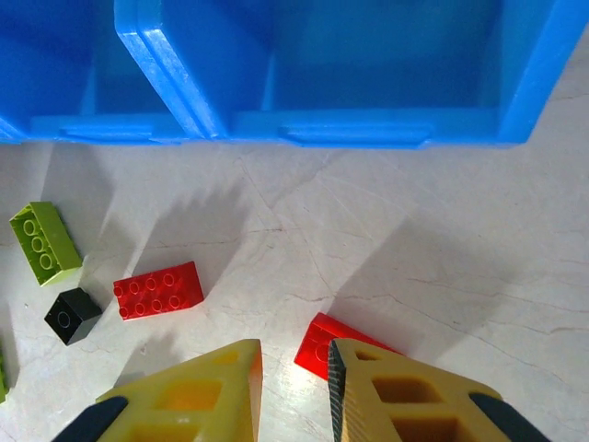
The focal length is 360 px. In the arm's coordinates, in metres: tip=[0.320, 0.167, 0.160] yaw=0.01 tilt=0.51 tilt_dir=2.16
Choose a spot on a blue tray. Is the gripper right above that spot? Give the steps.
Blue tray: at (355, 129)
Going straight down, the gripper lands at: (362, 267)
Error right in the image ≈ 0.005 m
Error up in the image ≈ 0.075 m
Image right, in the arm's axes = (cos(yaw), sin(yaw)) = (cos(0.01), sin(0.01)) = (1.000, 0.010)
Image up, in the arm's axes = (-sin(yaw), cos(yaw)) = (-0.010, 1.000)
Move = error right * image right + error up * image up = 0.005 * (1.000, 0.010) + 0.075 * (-0.010, 1.000) = (0.004, 0.075) m
Goal = tip + move = (0.320, 0.167) + (0.004, 0.075) = (0.324, 0.242) m
Distance to move = sqrt(0.004^2 + 0.075^2) = 0.075 m
Lined up (within 0.02 m)? 0.075 >= 0.02, so no
